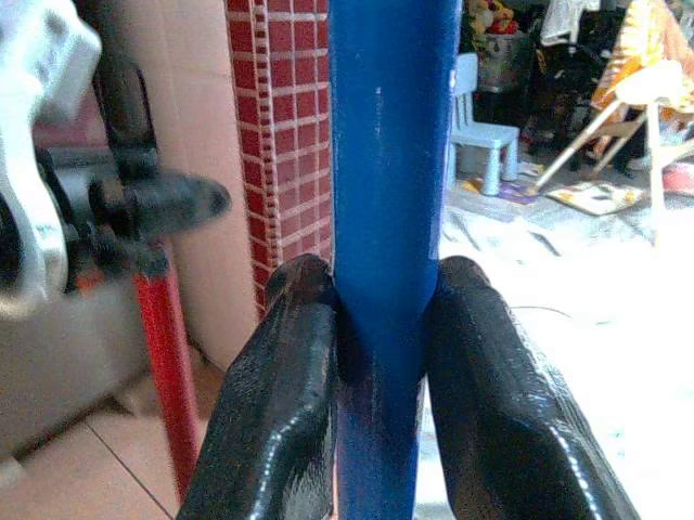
Next: the blue handle near [388, 216] or the surface at [221, 141], which is closer to the camera? Use a full sentence. Between the blue handle near [388, 216] and the surface at [221, 141], the lens is nearest to the blue handle near [388, 216].
Quick one: the surface at [28, 491] or the surface at [235, 156], which is farther out from the camera? Use a full sentence. Of the surface at [235, 156] and the surface at [28, 491], the more remote from the camera is the surface at [28, 491].
How far does the camera sit from the surface at [174, 69]? Report lengths in centimetres. Use a full sentence. The depth of the surface at [174, 69] is 80 cm.
For this image, determine the depth of the surface at [389, 85]. Report lengths in centimetres. Use a full sentence. The surface at [389, 85] sits 6 cm from the camera.
How far from the camera would you say the surface at [269, 256] is? Report lengths in centimetres. Use a full sentence. The distance between the lens and the surface at [269, 256] is 80 cm.
please estimate depth for the surface at [615, 440]
Report lengths in centimetres. Use a full sentence. The range from the camera to the surface at [615, 440] is 98 cm.
